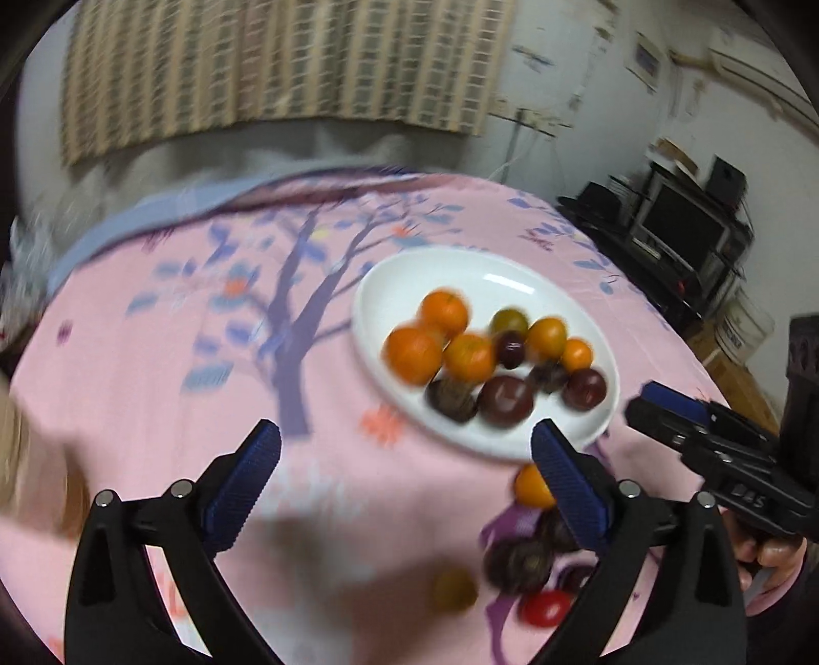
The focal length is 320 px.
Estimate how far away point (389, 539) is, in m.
0.16
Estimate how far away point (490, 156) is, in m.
1.02
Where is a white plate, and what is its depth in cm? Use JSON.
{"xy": [493, 282], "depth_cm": 35.5}
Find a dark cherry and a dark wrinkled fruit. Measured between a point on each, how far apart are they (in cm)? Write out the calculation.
Dark cherry: at (587, 389), depth ≈ 22.3 cm
Dark wrinkled fruit: at (450, 398), depth ≈ 20.7 cm
Offset in the image plane ≈ 11.7 cm
Depth offset = 22.3 - 20.7 = 1.6 cm
Distance = √(offset in the image plane² + depth offset²) = √(11.7² + 1.6²) = 11.8 cm
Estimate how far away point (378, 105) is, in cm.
73.8
